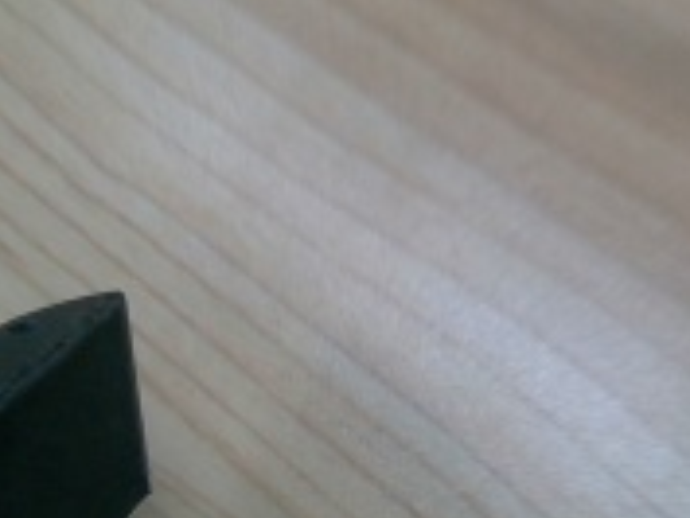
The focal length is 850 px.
what depth is pixel <142, 336> at
Report lengths in mm.
around 124 millimetres
What is the depth value of pixel <153, 512>? Report lengths in mm.
around 114 millimetres
I want to know how far pixel <497, 122> is from the camera. Report lengths in mm.
around 131 millimetres
Compare the depth of pixel <345, 13> and pixel <395, 391>; which is closer to the camera?
pixel <395, 391>
How far is pixel <161, 79> from where the picture was taken? Report lengths in mm.
around 142 millimetres
Looking at this photo, what's the depth of pixel <263, 403>? Report lengths in mm.
around 118 millimetres
How much is the distance from pixel <142, 336> to pixel <345, 13>? Report lengths in mm.
around 62 millimetres
